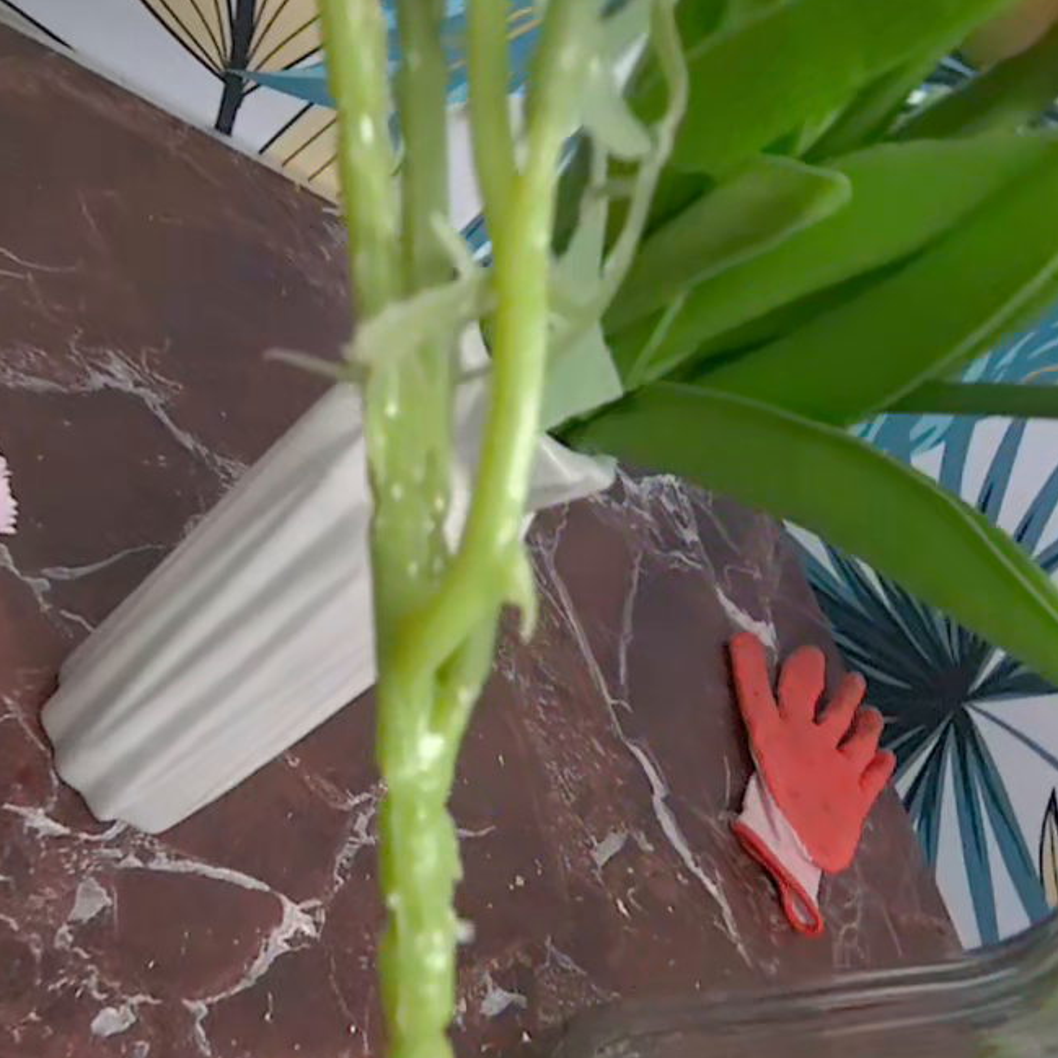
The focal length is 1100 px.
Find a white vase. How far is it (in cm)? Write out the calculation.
Position in the image: (235, 649)
Edge pixels: (175, 549), (337, 711)
Span in pixels = √((337 - 175)² + (711 - 549)²) = 229 px
Real span ≈ 5.6 cm
Distance = focal length · real span / span in pixels = 1100 · 5.6 / 229 = 26.9 cm
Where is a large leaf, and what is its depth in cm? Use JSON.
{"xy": [757, 452], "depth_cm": 19.4}
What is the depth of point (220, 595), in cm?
26.7
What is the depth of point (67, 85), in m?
0.48
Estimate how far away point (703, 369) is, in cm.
20.6
